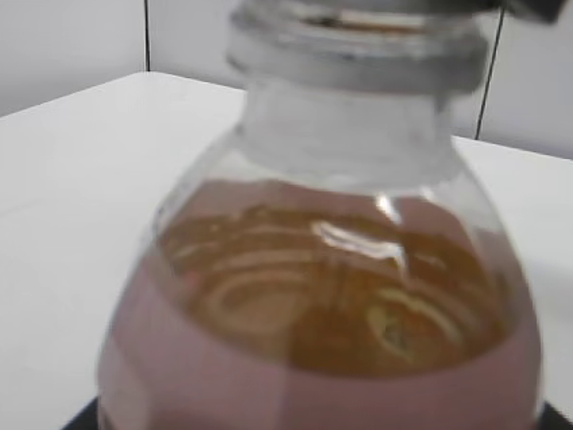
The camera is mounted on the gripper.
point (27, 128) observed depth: 20.6 inches.
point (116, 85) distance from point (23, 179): 8.6 inches.
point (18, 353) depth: 11.9 inches.
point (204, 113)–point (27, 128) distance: 6.1 inches.
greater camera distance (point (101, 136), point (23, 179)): Point (101, 136).
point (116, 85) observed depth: 25.3 inches.
